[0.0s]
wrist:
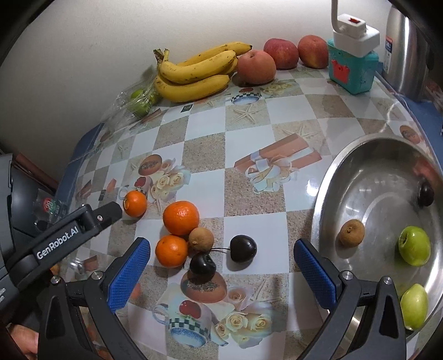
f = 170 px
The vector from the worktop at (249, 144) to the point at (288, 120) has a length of seven centimetres.
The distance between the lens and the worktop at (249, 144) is twenty-one centimetres.
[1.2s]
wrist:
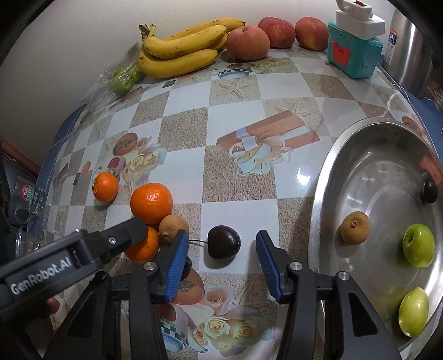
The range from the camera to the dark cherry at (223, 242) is twelve centimetres.
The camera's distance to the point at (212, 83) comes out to twenty-one centimetres.
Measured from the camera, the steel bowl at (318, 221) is nine centimetres away.
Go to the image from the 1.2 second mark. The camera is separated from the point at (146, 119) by twenty-two centimetres.
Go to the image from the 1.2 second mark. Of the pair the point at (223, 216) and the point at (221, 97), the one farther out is the point at (221, 97).
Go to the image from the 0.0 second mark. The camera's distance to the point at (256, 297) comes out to fourteen centimetres.
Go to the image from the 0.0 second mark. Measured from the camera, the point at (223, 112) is twenty-five centimetres away.
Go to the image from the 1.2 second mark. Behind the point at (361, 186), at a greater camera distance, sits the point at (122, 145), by ten centimetres.
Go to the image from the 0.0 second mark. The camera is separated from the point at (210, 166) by twenty-two centimetres.
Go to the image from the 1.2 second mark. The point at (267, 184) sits fourteen centimetres from the camera.
